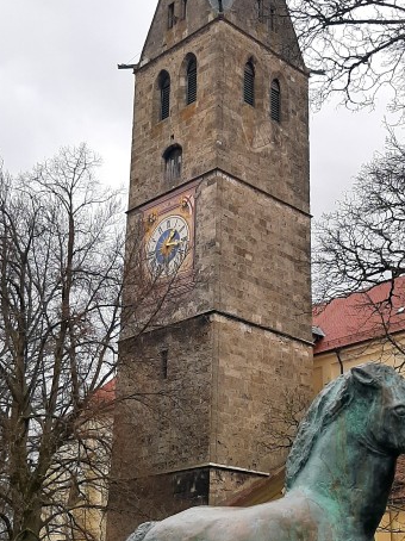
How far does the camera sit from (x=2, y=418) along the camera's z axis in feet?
67.9

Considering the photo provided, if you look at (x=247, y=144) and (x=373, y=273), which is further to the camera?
(x=247, y=144)

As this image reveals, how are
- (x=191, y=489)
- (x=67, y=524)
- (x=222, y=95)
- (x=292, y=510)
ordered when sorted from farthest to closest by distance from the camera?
(x=222, y=95) > (x=191, y=489) > (x=67, y=524) > (x=292, y=510)

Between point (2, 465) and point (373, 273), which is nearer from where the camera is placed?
point (373, 273)

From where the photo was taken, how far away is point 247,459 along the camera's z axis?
27.3 meters

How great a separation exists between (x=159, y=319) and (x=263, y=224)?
6.01 metres

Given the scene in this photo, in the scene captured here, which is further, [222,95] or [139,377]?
[222,95]

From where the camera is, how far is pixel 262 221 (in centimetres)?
3109

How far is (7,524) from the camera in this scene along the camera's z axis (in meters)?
20.0

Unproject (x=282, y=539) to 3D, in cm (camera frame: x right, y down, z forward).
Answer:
(38, 128, 397)

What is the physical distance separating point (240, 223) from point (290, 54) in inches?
762

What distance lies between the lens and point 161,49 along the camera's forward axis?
35.2 meters

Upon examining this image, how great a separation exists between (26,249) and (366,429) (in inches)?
755

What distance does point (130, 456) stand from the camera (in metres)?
24.4

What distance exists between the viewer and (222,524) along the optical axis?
4.34 metres

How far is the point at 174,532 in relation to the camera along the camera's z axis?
449 cm

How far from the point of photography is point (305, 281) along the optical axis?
1270 inches

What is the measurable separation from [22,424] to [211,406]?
26.0 ft

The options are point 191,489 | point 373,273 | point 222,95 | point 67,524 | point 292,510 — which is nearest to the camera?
point 292,510

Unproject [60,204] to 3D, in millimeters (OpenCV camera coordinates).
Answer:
(-3907, -1807, 23680)

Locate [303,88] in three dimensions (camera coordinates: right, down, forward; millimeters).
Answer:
(4181, -7510, 35338)

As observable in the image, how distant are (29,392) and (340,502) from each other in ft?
58.0

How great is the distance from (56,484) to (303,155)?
18.0 metres
